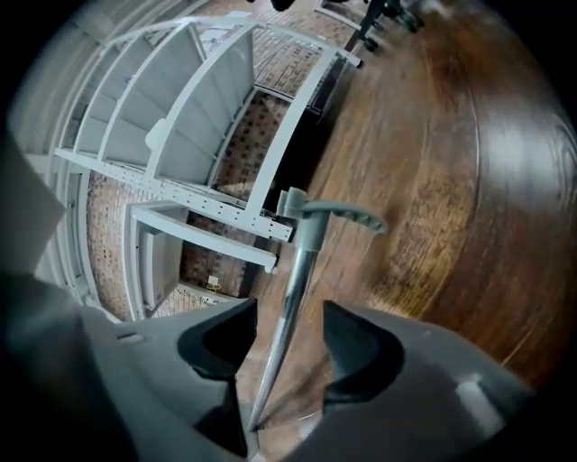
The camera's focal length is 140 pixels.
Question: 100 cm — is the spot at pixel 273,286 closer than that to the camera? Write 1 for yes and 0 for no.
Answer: 1

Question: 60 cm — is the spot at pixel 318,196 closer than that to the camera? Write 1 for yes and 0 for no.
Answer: 1

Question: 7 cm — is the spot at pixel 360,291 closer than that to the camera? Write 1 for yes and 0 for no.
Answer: 0

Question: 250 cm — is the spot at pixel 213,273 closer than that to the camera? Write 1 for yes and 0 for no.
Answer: 1

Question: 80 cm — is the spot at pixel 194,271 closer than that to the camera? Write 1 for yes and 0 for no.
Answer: 0

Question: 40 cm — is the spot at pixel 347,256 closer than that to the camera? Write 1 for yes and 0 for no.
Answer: 1

